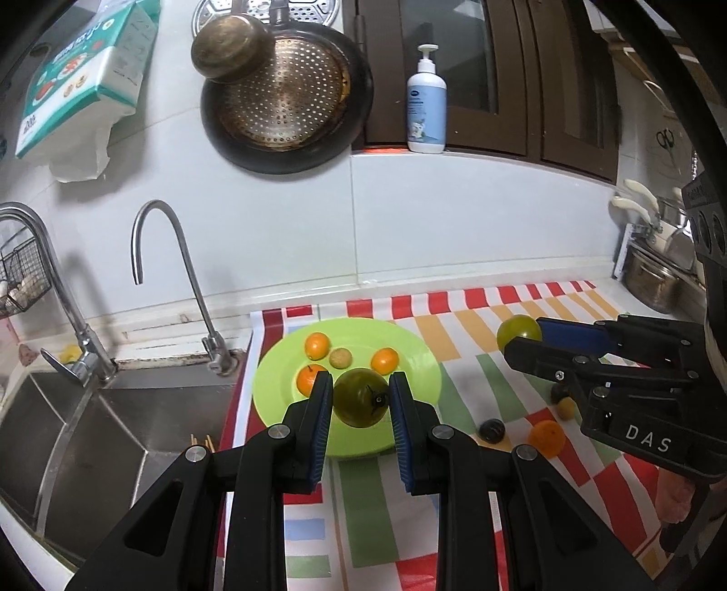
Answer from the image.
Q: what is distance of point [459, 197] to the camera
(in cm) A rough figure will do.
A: 40 cm
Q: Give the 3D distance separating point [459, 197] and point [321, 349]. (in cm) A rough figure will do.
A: 31 cm
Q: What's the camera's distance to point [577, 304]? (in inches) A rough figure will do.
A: 17 in
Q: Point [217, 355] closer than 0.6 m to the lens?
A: yes
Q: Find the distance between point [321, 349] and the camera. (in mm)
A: 349 mm
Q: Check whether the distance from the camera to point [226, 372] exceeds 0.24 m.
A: yes
